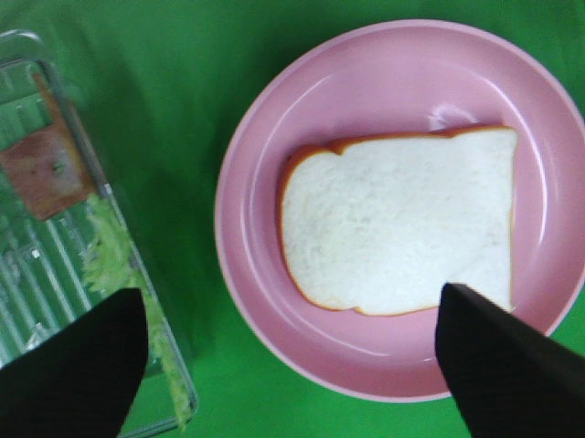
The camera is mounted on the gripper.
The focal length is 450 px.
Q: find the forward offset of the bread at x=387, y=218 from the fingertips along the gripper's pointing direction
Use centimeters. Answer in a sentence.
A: In the gripper's forward direction, the gap from the tips to the bread at x=387, y=218 measures 12.0 cm.
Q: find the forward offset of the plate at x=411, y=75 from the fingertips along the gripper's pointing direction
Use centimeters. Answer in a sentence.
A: In the gripper's forward direction, the gap from the tips to the plate at x=411, y=75 measures 15.1 cm.
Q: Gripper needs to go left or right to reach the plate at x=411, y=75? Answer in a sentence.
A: With respect to the fingers, the plate at x=411, y=75 is located on the right.
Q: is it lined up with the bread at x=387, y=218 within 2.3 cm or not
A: No.
